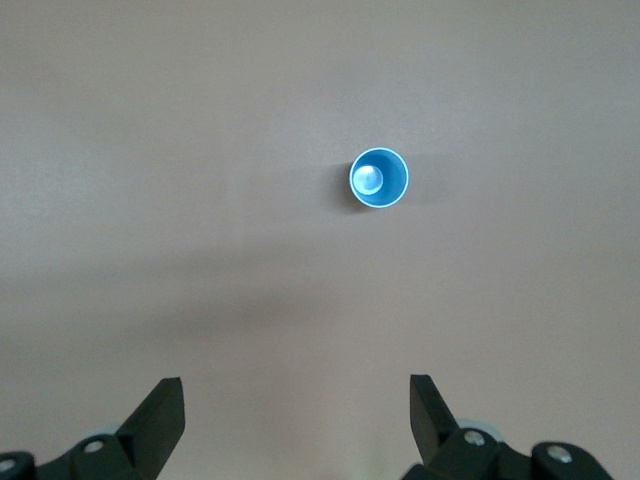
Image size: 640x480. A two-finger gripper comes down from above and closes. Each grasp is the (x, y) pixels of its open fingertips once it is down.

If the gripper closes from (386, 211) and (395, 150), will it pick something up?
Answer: Yes

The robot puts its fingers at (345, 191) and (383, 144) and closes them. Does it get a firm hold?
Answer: Yes

